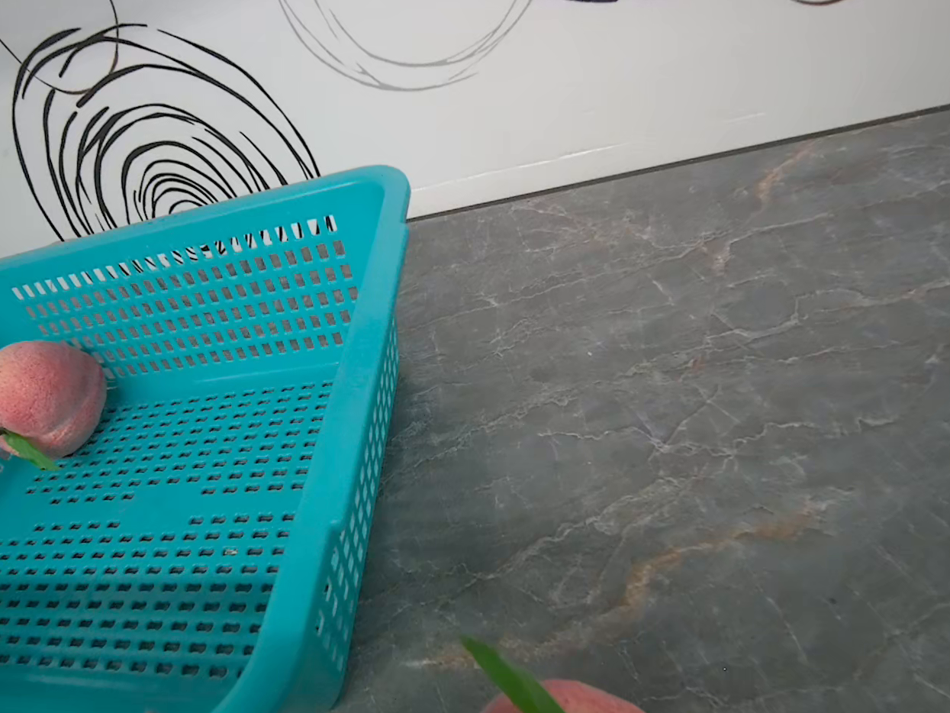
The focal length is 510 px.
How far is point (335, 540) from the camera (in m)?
0.141
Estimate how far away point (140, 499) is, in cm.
31.7
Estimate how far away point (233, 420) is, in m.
0.339
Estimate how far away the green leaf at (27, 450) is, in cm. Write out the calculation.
Actual size ≈ 4.0 cm
Edges: (1, 428), (52, 471)
Size in pixels = √((52 − 1)² + (471 − 428)²) = 67 px
Depth = focal length × actual size / size in pixels = 510 × 4.0 / 67 = 30.4 cm
